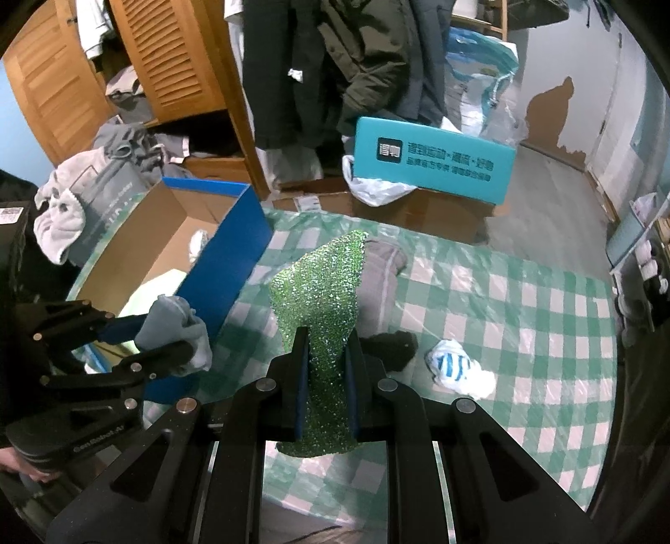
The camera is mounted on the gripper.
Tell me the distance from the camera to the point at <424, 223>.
60.4 centimeters
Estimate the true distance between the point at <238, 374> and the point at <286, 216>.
25.7 centimeters
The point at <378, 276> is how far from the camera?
29.3 centimeters
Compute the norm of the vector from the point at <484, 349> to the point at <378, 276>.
17.6 centimeters
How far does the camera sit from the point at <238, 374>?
28.5 centimeters
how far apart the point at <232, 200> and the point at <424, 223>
45.7 centimeters
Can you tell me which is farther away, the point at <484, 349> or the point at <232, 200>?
The point at <232, 200>
